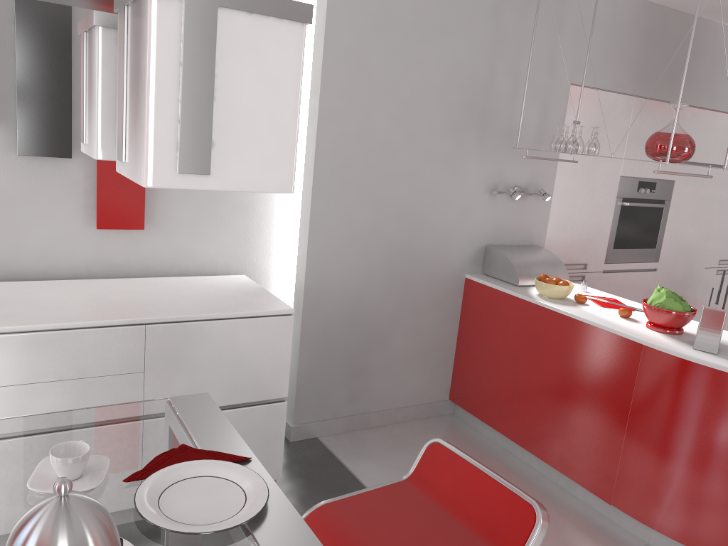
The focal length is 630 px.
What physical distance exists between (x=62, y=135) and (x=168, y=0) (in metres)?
2.54

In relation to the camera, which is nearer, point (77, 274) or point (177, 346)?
point (177, 346)

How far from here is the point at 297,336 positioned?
3.26m

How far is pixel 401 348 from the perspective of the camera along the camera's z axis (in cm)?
358

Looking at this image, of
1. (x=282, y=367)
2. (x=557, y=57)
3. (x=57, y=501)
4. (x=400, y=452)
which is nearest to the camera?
(x=57, y=501)

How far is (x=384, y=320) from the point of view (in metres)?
3.48

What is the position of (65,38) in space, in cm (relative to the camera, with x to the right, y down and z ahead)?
(-120, -94, 253)

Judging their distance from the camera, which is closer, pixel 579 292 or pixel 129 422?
pixel 129 422

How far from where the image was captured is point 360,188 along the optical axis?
3203 mm

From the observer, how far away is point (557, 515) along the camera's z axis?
2.90 m

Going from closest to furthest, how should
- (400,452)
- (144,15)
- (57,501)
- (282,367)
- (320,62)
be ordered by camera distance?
(144,15)
(57,501)
(282,367)
(320,62)
(400,452)

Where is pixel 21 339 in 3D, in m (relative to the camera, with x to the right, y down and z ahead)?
(-1.16, 0.22, 2.13)

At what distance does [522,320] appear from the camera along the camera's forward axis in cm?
331

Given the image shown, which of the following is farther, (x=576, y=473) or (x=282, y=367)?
(x=576, y=473)

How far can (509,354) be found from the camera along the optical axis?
3401mm

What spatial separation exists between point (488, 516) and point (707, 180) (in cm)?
411

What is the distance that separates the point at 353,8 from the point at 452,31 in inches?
23.2

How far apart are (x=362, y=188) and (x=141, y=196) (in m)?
1.07

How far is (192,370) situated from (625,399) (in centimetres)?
186

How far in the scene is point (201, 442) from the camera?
1.24 meters

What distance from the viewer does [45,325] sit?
7.09 ft

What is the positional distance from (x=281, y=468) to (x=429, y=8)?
7.64ft

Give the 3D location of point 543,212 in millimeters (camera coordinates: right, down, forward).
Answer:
(1110, -371, 3898)
